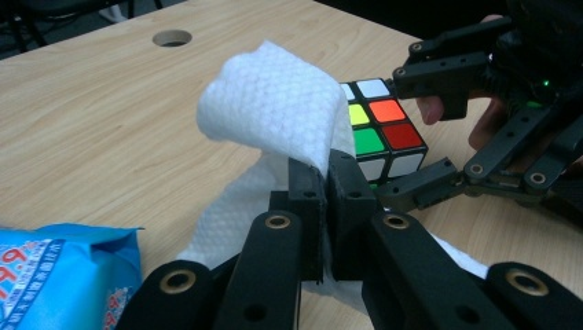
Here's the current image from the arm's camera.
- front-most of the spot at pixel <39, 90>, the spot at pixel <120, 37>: the spot at pixel <39, 90>
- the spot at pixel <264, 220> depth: 0.072 metres
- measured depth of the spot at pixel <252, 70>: 0.100 metres
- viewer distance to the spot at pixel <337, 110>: 0.110 metres
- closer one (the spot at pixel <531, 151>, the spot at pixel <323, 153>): the spot at pixel <323, 153>
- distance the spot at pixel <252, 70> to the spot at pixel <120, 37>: 0.371 metres
